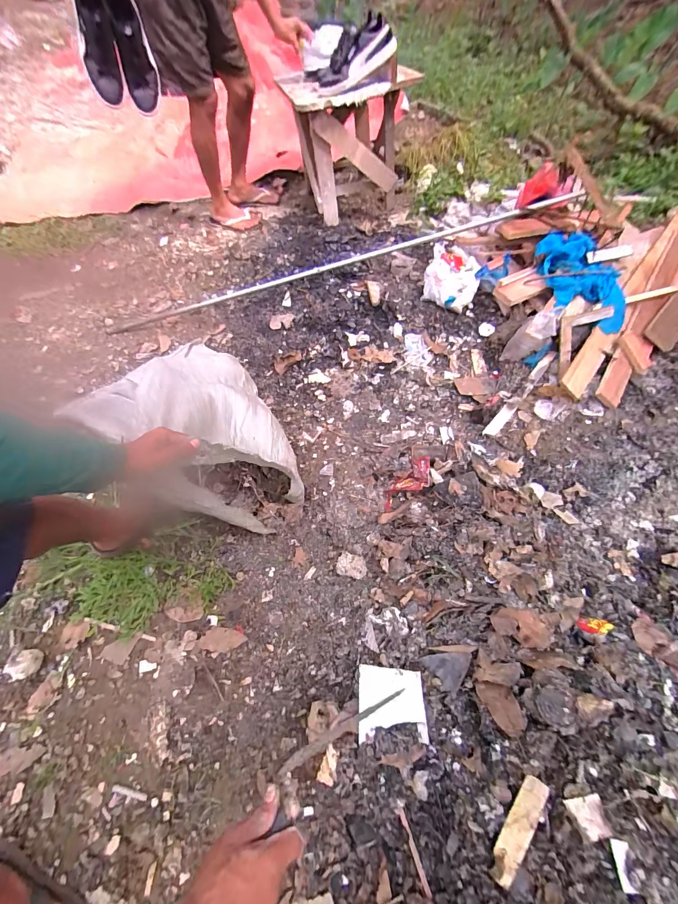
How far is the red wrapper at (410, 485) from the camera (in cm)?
97.9
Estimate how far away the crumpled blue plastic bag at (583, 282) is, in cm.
122.3
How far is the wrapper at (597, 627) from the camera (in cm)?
72.0
